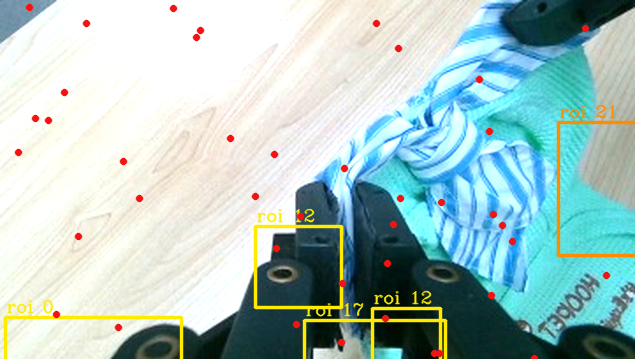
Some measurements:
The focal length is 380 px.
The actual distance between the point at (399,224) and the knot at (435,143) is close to 0.033 metres.
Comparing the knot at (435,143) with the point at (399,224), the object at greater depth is the knot at (435,143).
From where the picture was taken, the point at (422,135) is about 0.102 metres away.
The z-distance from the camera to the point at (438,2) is 0.307 metres.
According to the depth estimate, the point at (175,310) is 0.211 metres from the camera.
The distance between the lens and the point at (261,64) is 0.284 metres.
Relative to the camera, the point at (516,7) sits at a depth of 0.127 metres.
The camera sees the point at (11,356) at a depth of 0.200 metres.
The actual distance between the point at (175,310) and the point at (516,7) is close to 0.212 metres.
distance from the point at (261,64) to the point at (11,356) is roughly 0.240 metres
